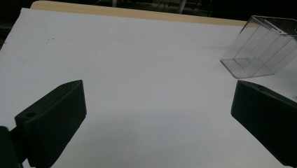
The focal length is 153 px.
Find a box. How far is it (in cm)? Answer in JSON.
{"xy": [261, 49], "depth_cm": 25.3}
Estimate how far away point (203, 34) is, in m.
0.410
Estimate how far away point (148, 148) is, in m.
0.178
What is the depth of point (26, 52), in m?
0.233
